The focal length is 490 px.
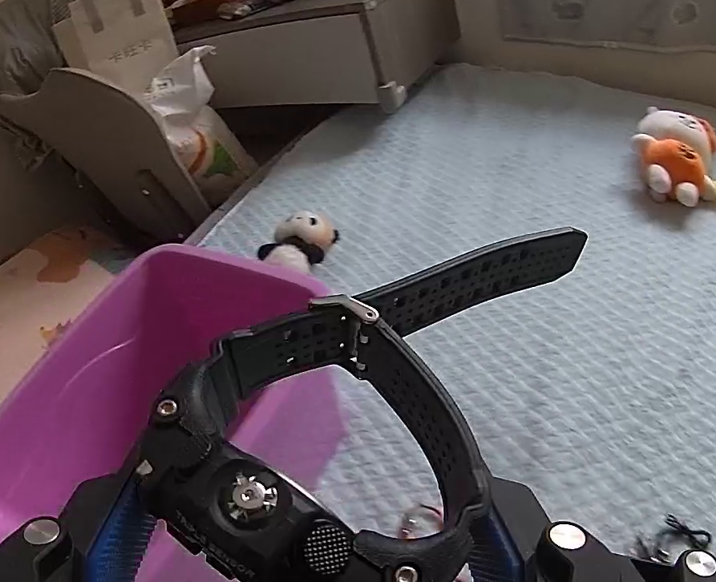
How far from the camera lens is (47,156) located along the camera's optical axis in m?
1.145

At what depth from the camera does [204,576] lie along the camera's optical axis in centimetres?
32.6

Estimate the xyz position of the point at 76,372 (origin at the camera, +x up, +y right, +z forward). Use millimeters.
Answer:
(-80, -283, 436)

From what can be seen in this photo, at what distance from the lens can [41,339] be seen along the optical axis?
727 mm

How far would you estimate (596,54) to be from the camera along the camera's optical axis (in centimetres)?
93.6

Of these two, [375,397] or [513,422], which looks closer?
[513,422]

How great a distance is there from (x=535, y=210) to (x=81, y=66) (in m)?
0.931

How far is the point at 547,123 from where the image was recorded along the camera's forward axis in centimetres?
85.9

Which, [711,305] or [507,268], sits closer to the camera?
[507,268]

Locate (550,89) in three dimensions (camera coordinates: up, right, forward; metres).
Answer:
(0.434, 0.421, 0.946)

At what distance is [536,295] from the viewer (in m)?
0.579

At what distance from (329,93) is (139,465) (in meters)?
0.922

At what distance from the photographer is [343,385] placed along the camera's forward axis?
0.550 meters

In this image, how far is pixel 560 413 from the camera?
0.461m

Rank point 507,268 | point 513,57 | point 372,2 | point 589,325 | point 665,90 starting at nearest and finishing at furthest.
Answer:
point 507,268, point 589,325, point 372,2, point 665,90, point 513,57

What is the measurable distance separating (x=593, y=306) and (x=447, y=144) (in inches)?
17.21

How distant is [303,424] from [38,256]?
82.4 centimetres

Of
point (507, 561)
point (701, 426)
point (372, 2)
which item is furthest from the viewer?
point (372, 2)

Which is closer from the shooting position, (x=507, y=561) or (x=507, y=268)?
(x=507, y=561)

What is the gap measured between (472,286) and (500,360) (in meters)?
0.414

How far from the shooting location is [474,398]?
1.640 ft

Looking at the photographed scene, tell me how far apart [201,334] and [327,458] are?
205mm

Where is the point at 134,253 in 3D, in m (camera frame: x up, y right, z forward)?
(0.083, -0.467, 0.963)
